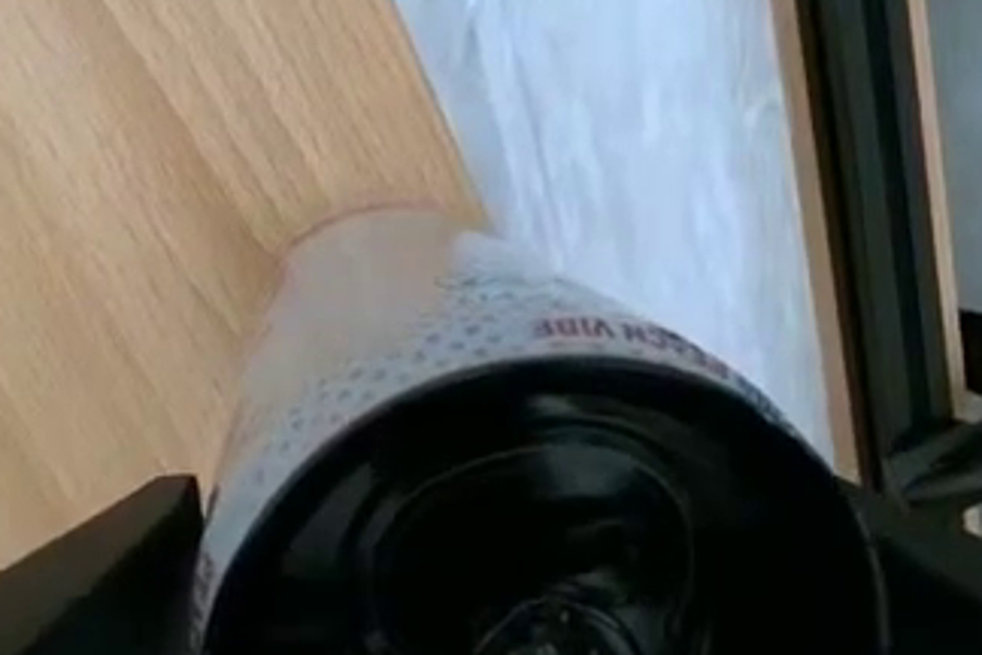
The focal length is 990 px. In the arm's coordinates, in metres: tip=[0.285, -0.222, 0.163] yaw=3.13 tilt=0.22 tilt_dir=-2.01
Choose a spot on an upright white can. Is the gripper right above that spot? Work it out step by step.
Upright white can: pixel (537, 614)
Going straight down, the gripper lands at: (482, 535)
Gap right in the image ~ -0.002 m
Gap up in the image ~ 0.005 m (measured parallel to the ground, though from here the point appears below the landing spot)
Image right, in the arm's axes = (cos(yaw), sin(yaw)) = (cos(3.13), sin(3.13)) = (-1.000, 0.012)
Image up, in the arm's axes = (-sin(yaw), cos(yaw)) = (-0.012, -1.000)
Move = gap right * image right + gap up * image up = -0.002 * (-1.000, 0.012) + 0.005 * (-0.012, -1.000) = (0.002, -0.005) m
Goal = tip + move = (0.285, -0.222) + (0.002, -0.005) = (0.287, -0.227) m
Distance to move = sqrt(0.002**2 + (-0.005)**2) = 0.005 m
Lined up (within 0.02 m)? 0.005 < 0.02, so yes
